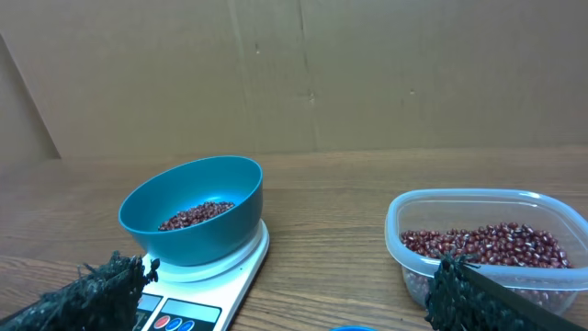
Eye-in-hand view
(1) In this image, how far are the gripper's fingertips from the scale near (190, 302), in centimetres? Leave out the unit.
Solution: 25.6
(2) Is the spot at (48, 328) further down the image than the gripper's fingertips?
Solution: Yes.
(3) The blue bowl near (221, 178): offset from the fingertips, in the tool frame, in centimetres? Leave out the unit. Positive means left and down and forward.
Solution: (+10.2, +12.7, +31.0)
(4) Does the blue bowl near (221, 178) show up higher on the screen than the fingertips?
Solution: Yes.
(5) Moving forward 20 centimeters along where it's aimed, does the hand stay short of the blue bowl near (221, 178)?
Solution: Yes.
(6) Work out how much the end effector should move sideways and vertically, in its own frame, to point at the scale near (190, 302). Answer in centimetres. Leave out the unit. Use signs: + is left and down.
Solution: (+10.4, +18.4)
